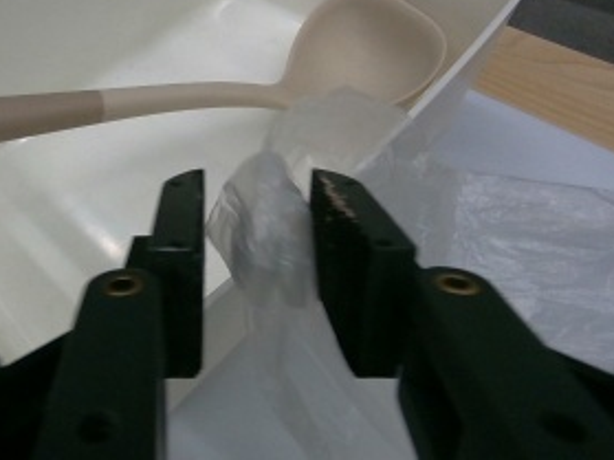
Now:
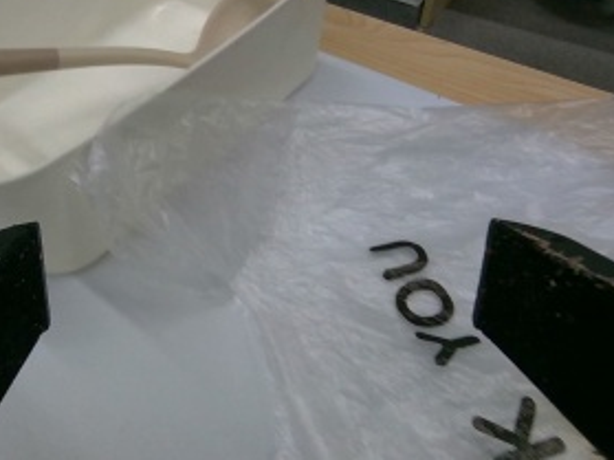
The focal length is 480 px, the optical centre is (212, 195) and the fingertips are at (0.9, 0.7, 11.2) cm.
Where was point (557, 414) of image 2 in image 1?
out of view
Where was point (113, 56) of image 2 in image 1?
[181, 98]
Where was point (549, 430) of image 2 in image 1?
out of view
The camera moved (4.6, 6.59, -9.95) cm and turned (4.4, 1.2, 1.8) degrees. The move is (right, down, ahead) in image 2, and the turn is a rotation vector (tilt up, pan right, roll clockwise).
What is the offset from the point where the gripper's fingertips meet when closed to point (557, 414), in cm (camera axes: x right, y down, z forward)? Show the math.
In image 1: out of view, so can't triangulate
Depth by eye ~ 19.9 cm
Right of the camera ~ 14.5 cm
Down from the camera ~ 9.2 cm
Offset = (right, down, depth) - fingertips = (14.5, 9.2, 19.9) - (0.9, 0.7, 11.2) = (13.6, 8.5, 8.7) cm
Would the fingertips close on that exact spot? no
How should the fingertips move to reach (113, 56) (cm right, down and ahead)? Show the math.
In image 1: (181, 98)
Lens distortion: small
Corrected for the turn = (181, 98) rotated by (-4.4, -1.2, -1.8) degrees = (169, 137)
Disparity in y = 137 - 56 = 81 px
Pixels from centre = 137 - 195 = -58 px
Depth = (focal length * move down - pixels from centre * move ahead) / disparity = (480 * 6.59 - (-58) * (-9.95)) / 81 = (3163.2 - 577.1) / 81 = 2586.1 / 81 = 31.9 cm
Right of the camera = (x - centre x) * depth / focal length = (113 - 212) * 31.9 / 480 = -6.6 cm
Down from the camera = (y - centre y) * depth / focal length = (56 - 195) * 31.9 / 480 = -9.2 cm
Offset = (right, down, depth) - fingertips = (-6.6, -9.2, 31.9) - (0.9, 0.7, 11.2) = (-7.5, -9.9, 20.7) cm
Would the fingertips close on that exact spot? no
